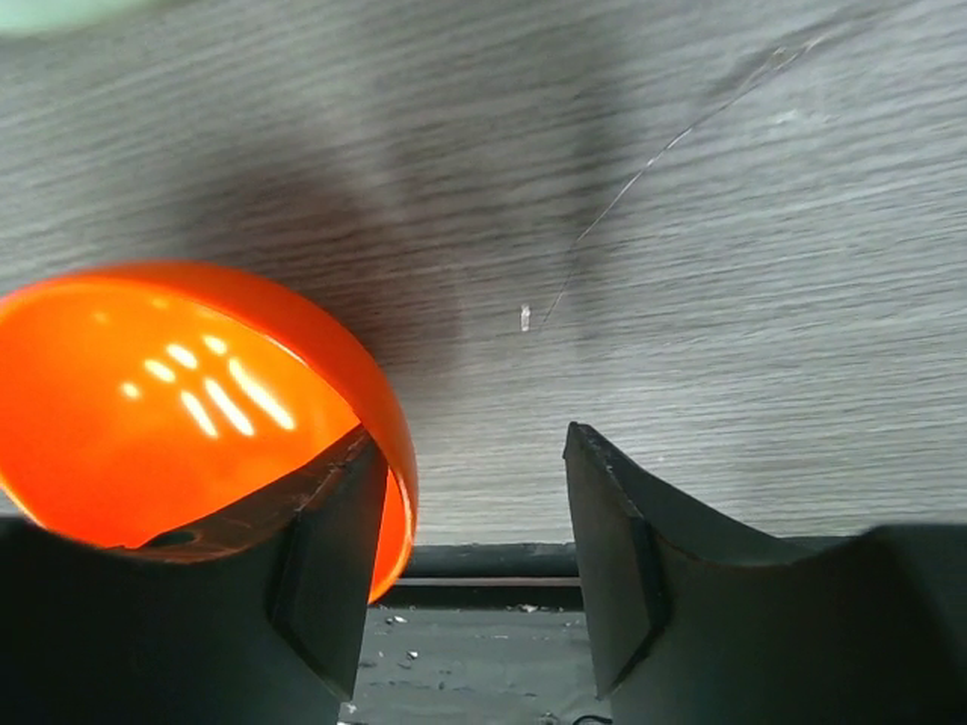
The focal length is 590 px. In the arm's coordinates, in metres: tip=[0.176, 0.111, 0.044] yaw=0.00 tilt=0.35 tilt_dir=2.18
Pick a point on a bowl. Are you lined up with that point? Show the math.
Bowl: at (166, 401)
Going straight down, the gripper lands at: (499, 361)
Offset right in the picture ≈ -0.098 m
Offset up in the picture ≈ -0.012 m
Picture right, in the arm's axes = (cos(yaw), sin(yaw)) = (cos(0.00), sin(0.00)) = (1.000, 0.000)
Picture up, in the arm's axes = (-sin(yaw), cos(yaw)) = (0.000, 1.000)
Move = offset right * picture right + offset up * picture up = -0.098 * (1.000, 0.000) + (-0.012) * (0.000, 1.000) = (-0.098, -0.012) m
Target = tip + move = (0.176, 0.111) + (-0.098, -0.012) = (0.078, 0.099) m
Distance to move = sqrt((-0.098)^2 + (-0.012)^2) = 0.099 m
Lined up (within 0.02 m)? 0.099 >= 0.02, so no
